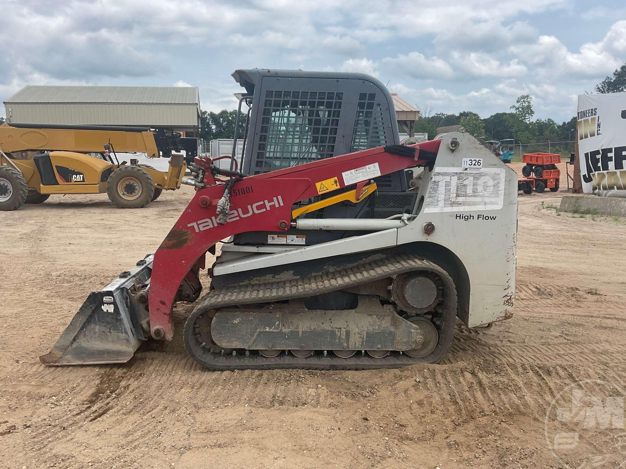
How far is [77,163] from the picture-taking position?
14.0 meters

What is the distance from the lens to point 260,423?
10.9 ft

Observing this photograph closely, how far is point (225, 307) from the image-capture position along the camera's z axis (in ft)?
13.2

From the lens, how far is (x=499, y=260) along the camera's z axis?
4.01m

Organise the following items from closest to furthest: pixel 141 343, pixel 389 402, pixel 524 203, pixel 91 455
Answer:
pixel 91 455 < pixel 389 402 < pixel 141 343 < pixel 524 203

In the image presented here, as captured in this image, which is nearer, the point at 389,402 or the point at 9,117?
the point at 389,402

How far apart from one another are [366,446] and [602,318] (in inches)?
149

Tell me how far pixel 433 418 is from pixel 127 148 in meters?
14.2

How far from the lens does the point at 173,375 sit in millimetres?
4035

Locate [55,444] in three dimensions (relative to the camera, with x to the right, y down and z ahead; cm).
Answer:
(-167, 136, 312)

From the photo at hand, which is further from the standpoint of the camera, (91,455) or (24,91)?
(24,91)

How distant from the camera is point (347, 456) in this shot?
9.80ft

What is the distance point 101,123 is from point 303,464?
4548 cm

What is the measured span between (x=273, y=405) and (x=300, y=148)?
2140mm

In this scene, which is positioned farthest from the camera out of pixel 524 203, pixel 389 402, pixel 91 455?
pixel 524 203

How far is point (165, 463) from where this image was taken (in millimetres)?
2906

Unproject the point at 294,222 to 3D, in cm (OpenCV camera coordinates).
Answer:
(-16, -10, 408)

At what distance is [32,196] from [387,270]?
14583 mm

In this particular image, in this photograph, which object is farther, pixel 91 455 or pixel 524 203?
pixel 524 203

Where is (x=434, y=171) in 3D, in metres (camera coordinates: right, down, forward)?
(0.99, -0.52, 3.90)

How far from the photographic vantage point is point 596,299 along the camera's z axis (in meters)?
6.10

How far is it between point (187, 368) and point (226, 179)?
167 centimetres

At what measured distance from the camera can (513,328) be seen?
5.15 meters
